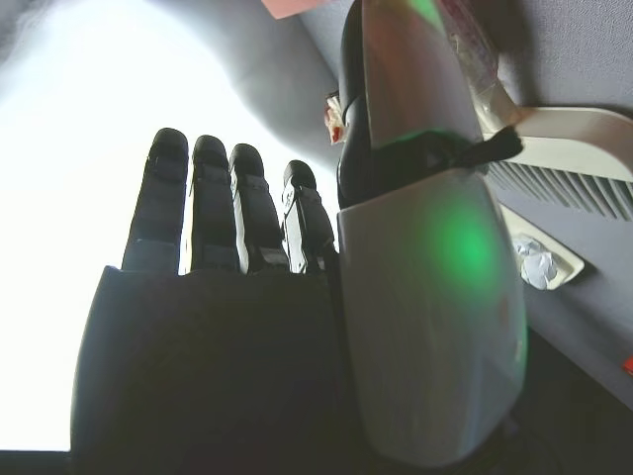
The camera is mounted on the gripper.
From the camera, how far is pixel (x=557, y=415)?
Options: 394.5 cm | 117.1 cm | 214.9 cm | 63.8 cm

63.8 cm

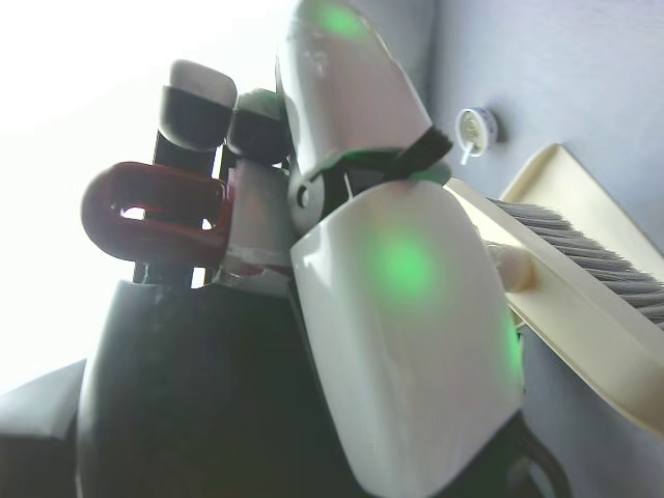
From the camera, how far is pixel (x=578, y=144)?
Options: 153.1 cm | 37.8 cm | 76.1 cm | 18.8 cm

18.8 cm

